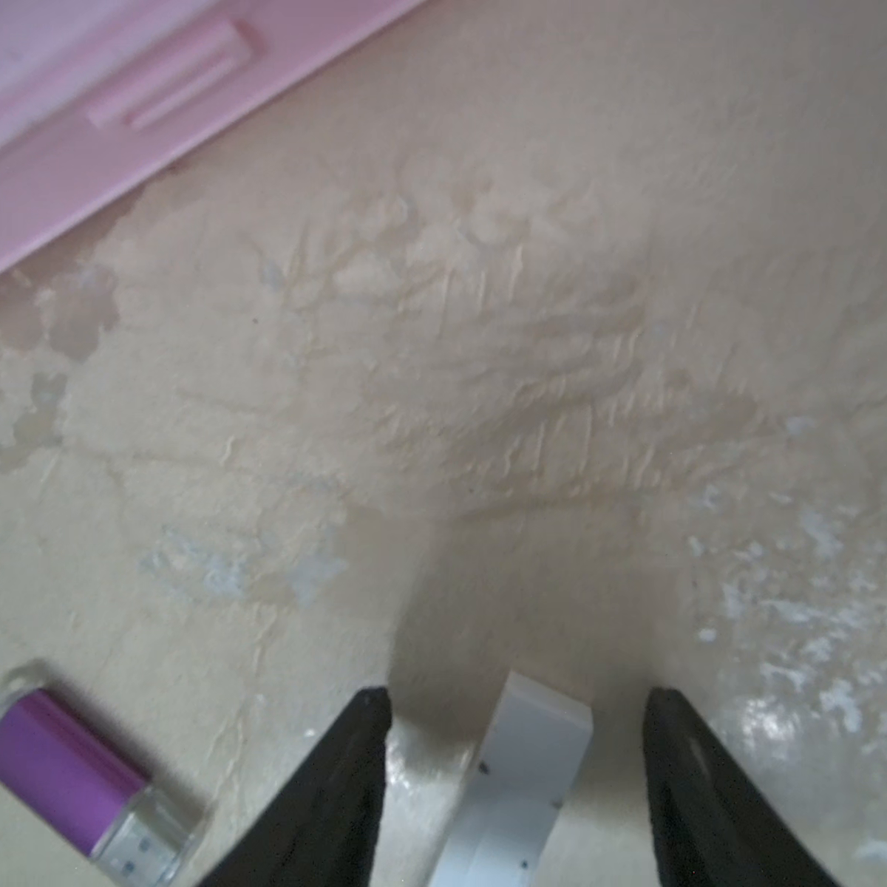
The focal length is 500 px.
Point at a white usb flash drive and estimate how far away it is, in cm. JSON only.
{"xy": [528, 767], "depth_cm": 9.4}
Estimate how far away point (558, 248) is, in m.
0.096
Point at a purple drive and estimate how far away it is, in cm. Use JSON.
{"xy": [69, 775], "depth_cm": 10.3}
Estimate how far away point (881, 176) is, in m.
0.090
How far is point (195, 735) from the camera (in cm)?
10.8
